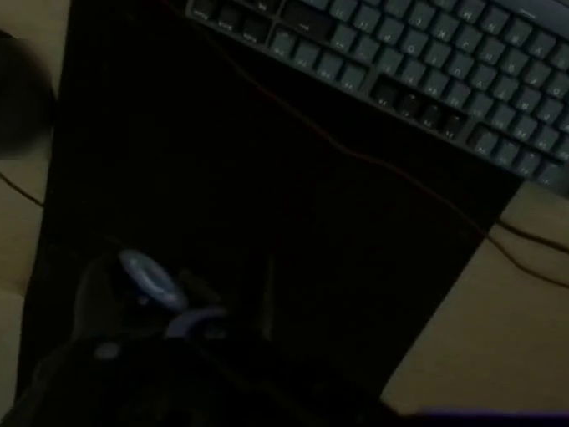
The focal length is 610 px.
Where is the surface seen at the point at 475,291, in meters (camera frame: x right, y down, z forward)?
(0.187, 0.076, 0.588)

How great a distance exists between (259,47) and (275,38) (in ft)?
0.05

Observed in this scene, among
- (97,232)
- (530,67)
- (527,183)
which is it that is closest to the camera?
(530,67)

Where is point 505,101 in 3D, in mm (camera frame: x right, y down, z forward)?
(167, -84, 448)

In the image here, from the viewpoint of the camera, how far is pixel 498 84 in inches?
17.44

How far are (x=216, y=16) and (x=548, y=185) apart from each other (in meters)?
0.29

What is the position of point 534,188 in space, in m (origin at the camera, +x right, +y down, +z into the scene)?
(0.216, -0.022, 0.515)

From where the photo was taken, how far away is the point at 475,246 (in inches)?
21.94

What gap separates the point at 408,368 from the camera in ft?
2.18

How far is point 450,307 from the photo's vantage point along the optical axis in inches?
23.87

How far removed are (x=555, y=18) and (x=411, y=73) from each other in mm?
106

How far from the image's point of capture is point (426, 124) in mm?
466

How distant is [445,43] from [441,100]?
0.04 m

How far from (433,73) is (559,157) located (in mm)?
121

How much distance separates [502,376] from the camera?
0.65 m

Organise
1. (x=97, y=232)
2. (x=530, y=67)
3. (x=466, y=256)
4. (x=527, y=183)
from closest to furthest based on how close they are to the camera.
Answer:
(x=530, y=67) < (x=527, y=183) < (x=466, y=256) < (x=97, y=232)

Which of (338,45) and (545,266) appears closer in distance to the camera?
(338,45)

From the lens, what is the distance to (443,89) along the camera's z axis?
17.71 inches

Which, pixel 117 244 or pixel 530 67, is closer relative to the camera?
pixel 530 67

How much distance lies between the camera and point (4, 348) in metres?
0.76

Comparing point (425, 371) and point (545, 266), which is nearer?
point (545, 266)

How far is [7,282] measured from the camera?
2.325 ft

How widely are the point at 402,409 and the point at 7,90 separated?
52.5 centimetres
